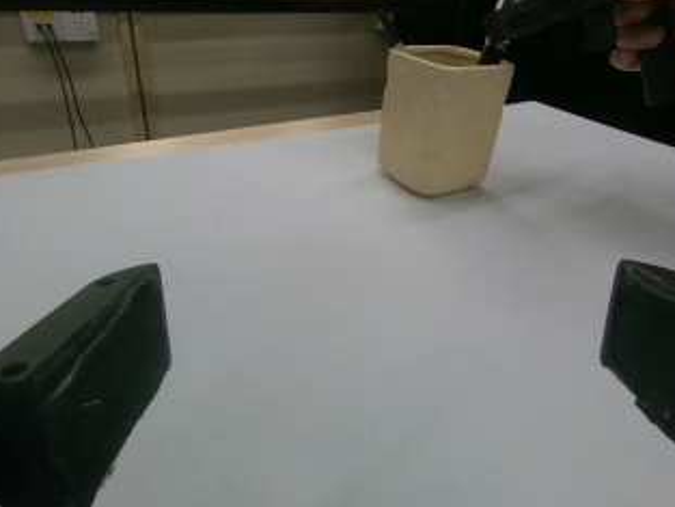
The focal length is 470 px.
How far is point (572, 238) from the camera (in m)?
0.362
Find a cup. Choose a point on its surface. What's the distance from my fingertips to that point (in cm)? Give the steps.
Where the fingertips would meet: pixel (381, 277), depth ≈ 11.2 cm
Cup: pixel (445, 96), depth ≈ 34.9 cm
Forward = object depth − fingertip depth = 34.9 − 11.2 = 23.7 cm
Right of the fingertips ≈ 7.0 cm
Down from the fingertips ≈ -12.2 cm
Straight-line distance = √(forward² + right² + down²) = √(23.7² + 7.0² + (-12.2)²) = 27.6 cm
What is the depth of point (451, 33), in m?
1.356
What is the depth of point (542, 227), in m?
0.372
